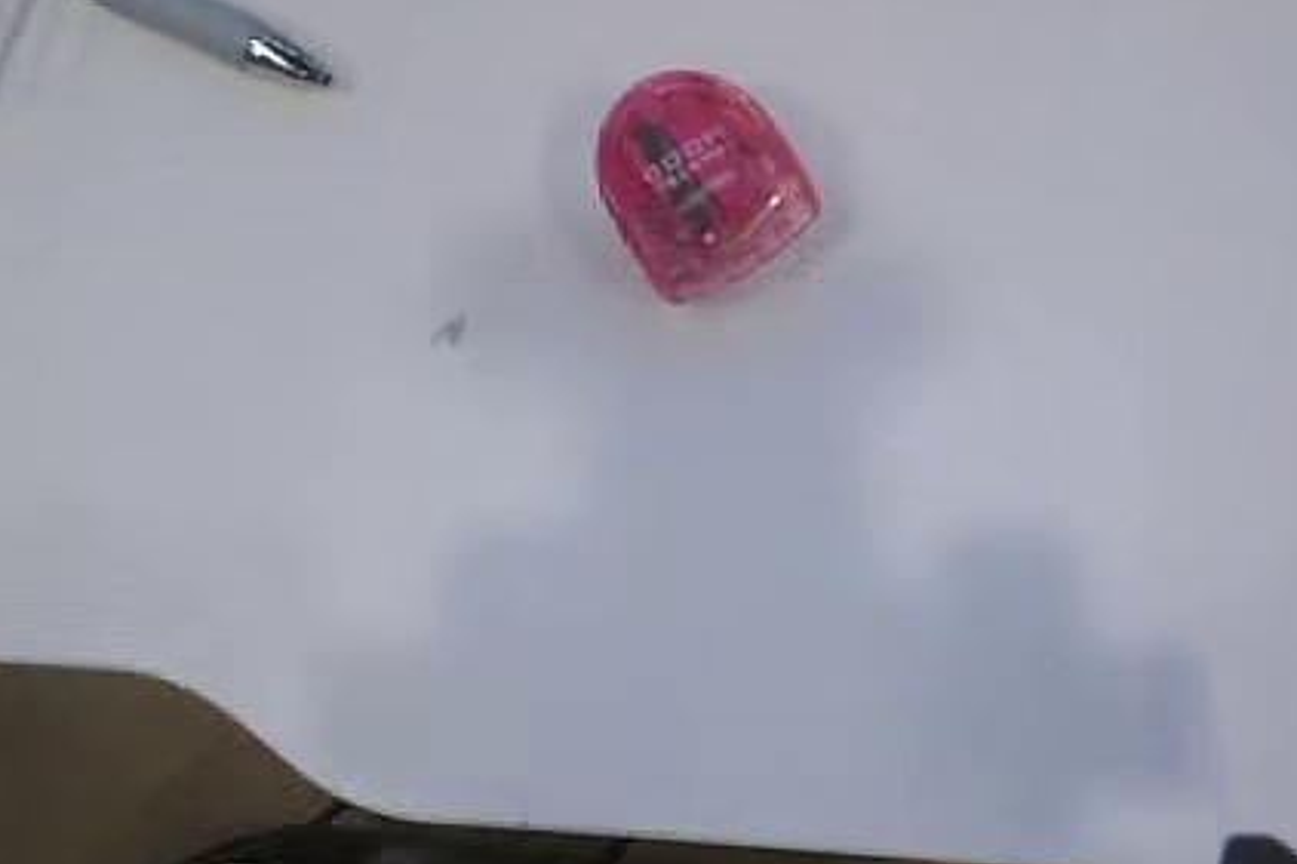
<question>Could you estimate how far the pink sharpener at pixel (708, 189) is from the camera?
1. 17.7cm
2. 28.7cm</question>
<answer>2</answer>
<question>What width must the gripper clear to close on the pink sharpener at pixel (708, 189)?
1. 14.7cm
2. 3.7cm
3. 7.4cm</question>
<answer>2</answer>
